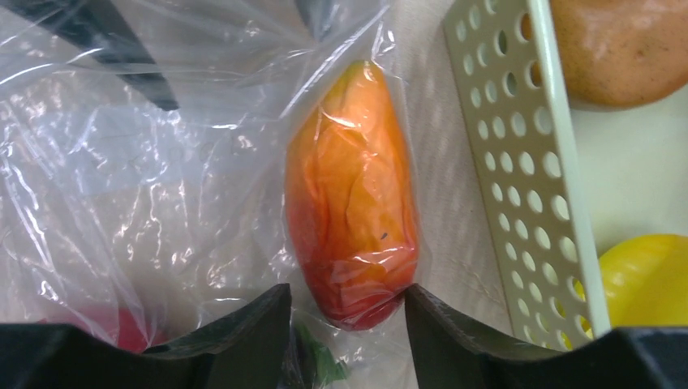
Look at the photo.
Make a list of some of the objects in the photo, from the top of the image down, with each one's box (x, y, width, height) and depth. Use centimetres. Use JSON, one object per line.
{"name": "clear plastic bag", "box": [0, 0, 412, 387], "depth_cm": 17.1}
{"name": "brown potato", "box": [551, 0, 137, 108], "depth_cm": 12.9}
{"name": "light green plastic basket", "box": [445, 0, 164, 350], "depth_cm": 12.5}
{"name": "red fruit", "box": [285, 62, 132, 268], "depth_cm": 12.6}
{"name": "dark green vegetable", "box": [278, 322, 71, 67], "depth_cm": 18.4}

